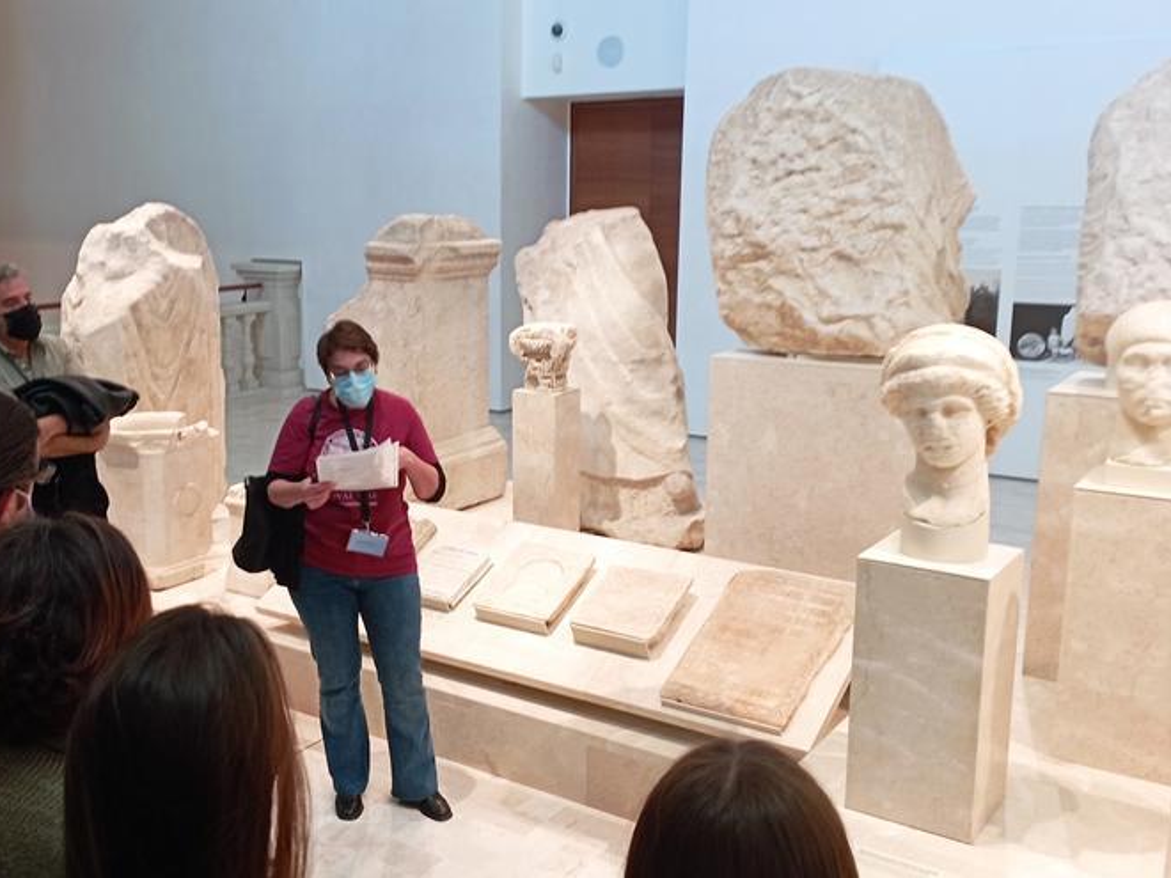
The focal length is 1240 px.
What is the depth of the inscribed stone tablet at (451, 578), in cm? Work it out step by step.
Opposite edges: (419, 564), (491, 564)
Real size: about 27.9 cm
Apparent size = 491 - 419 = 72 px
Distance = focal length * real size / apparent size = 1240 * 27.9 / 72 = 480.5 cm
